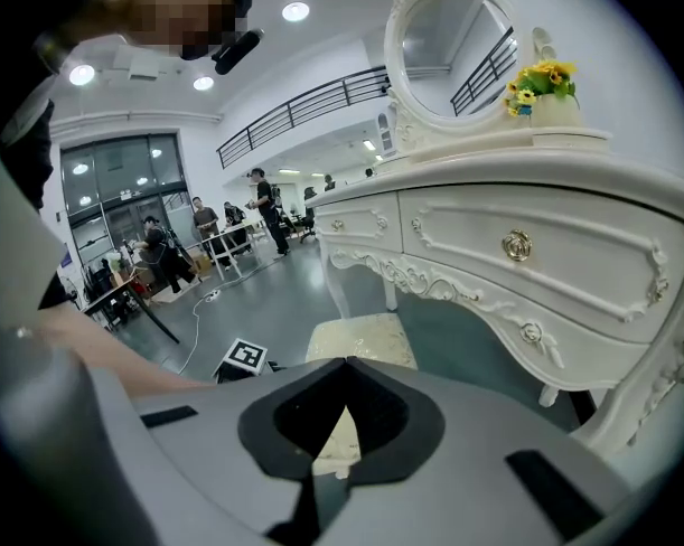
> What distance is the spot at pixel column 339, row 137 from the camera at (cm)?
That's 352.7cm.
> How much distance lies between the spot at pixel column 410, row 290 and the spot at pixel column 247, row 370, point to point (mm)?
My estimate is 340mm.
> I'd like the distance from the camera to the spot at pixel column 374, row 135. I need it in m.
Depth: 3.624m.
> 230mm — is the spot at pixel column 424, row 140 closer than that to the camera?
nope
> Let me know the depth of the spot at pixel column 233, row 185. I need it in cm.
Looks like 493.0cm.
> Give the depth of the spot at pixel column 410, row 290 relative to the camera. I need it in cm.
Its depth is about 33.6cm.
